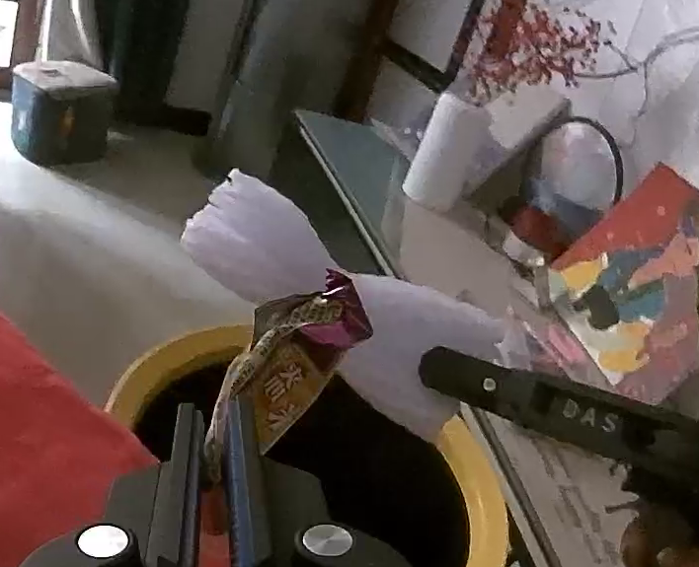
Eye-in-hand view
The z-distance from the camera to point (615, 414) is 17.7 cm.
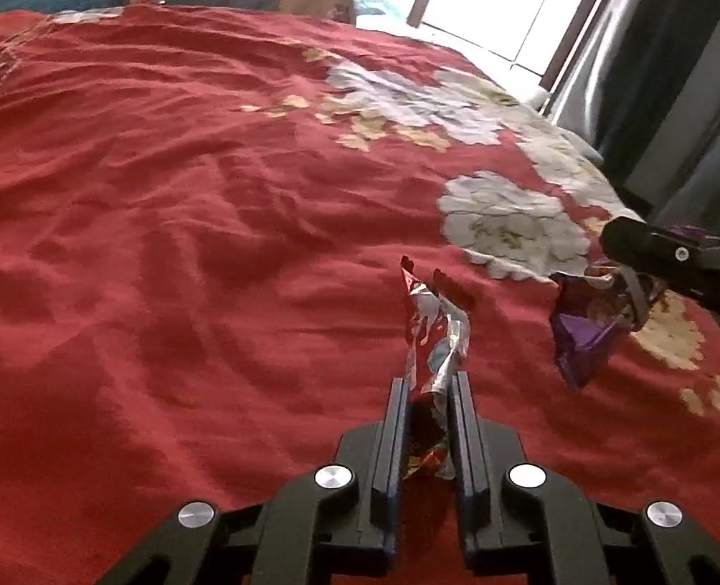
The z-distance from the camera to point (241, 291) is 17.2 cm.
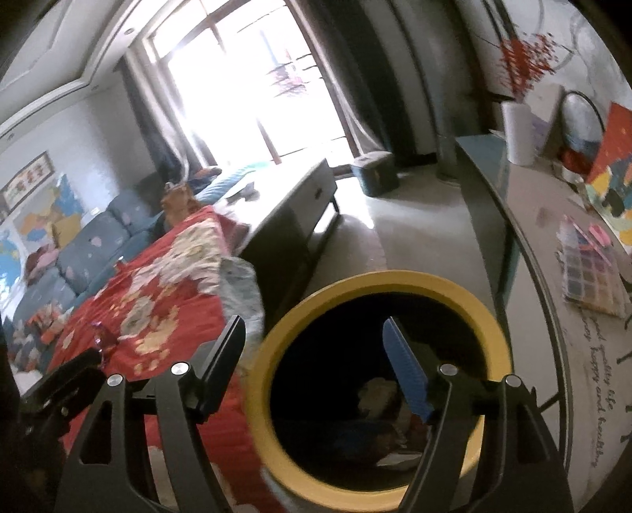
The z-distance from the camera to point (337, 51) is 118.3 cm.
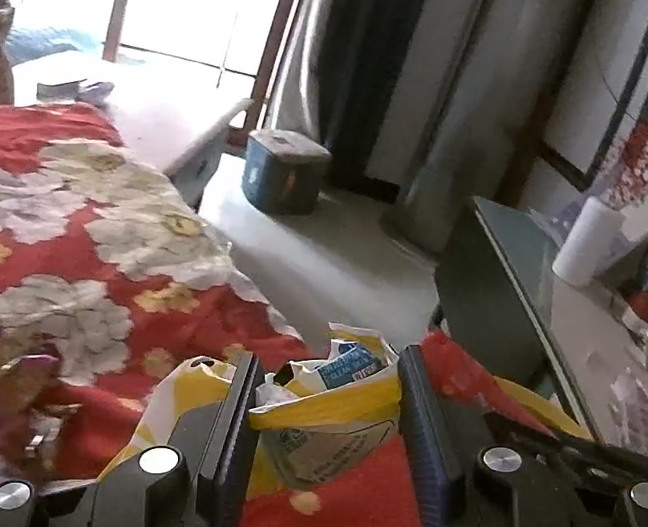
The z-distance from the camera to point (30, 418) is 20.8 cm.
